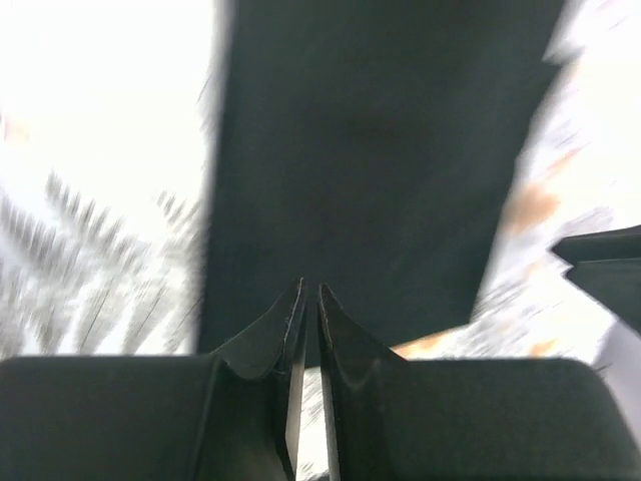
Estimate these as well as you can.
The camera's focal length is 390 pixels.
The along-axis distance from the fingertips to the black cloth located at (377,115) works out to 11.7 centimetres.
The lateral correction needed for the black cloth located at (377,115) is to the right.
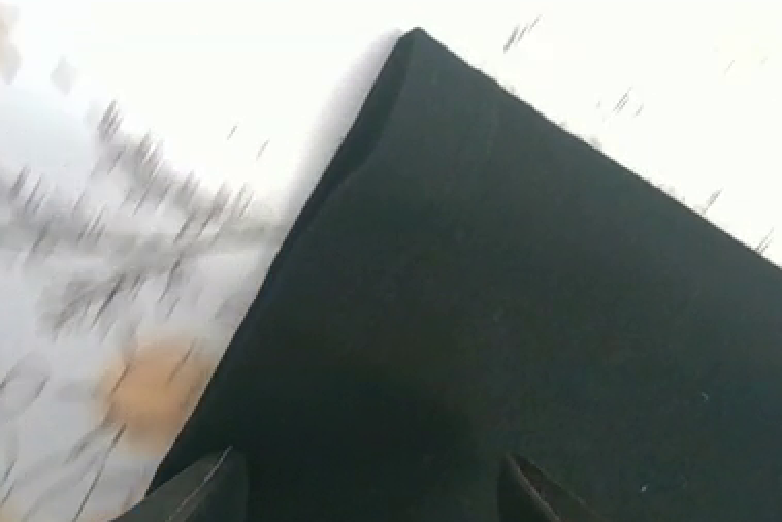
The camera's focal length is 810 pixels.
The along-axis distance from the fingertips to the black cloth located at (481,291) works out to 3.1 centimetres.
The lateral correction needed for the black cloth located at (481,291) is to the right.
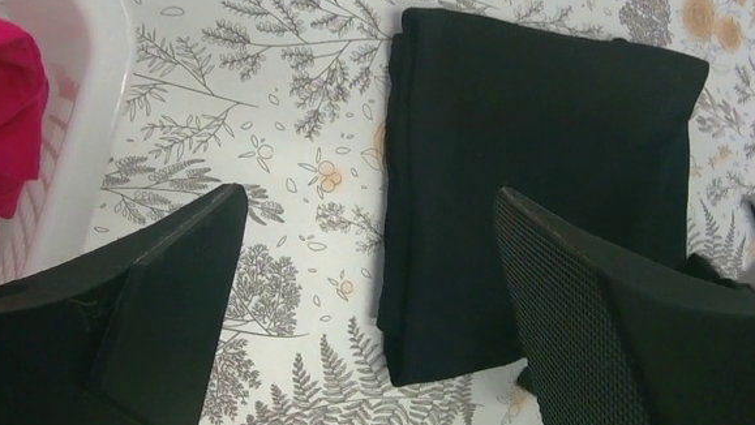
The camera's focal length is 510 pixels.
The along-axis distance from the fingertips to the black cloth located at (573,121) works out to 15.2 centimetres.
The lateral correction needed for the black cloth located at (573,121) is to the right.
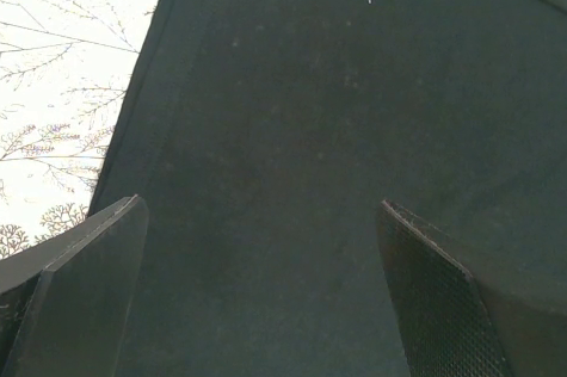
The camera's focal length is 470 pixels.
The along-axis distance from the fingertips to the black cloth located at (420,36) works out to 12.9 centimetres.
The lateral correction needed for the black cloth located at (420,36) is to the right.
